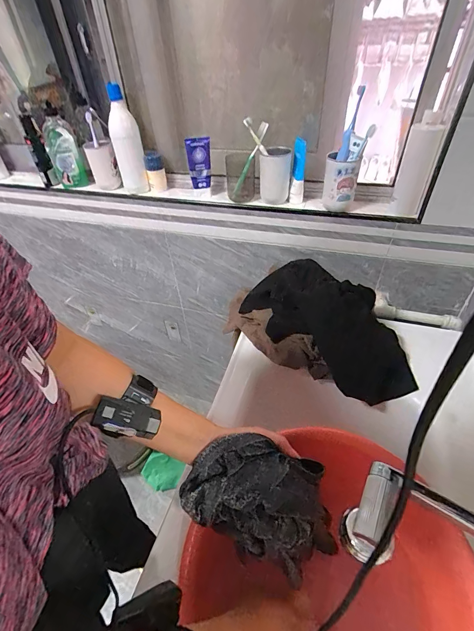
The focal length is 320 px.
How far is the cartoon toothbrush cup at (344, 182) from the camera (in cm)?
79.6
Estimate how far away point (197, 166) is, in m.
0.829
